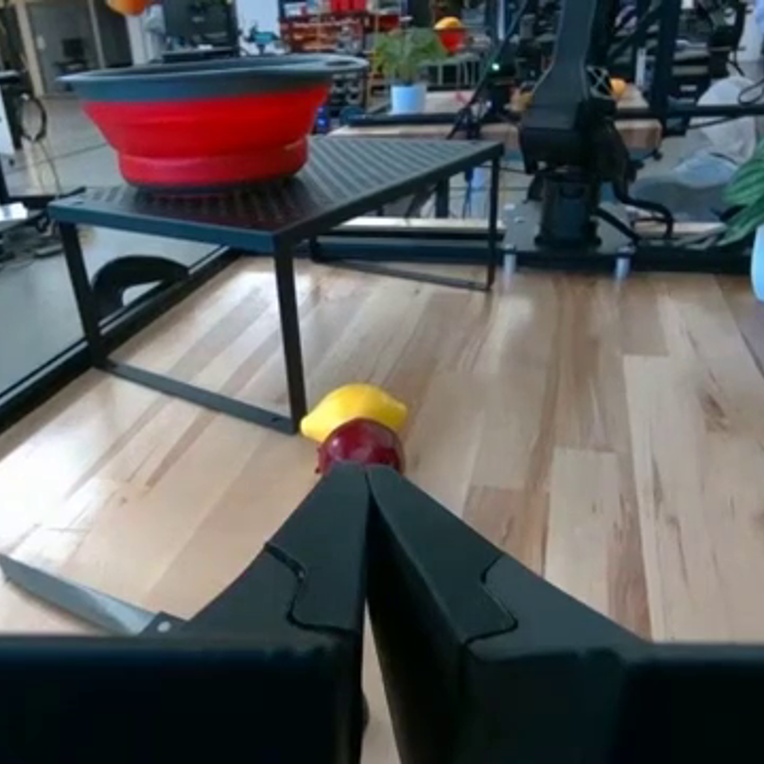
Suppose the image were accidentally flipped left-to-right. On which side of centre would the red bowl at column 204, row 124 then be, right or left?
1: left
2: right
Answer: 2: right
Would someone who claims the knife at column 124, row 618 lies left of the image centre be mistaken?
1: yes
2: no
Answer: 2: no
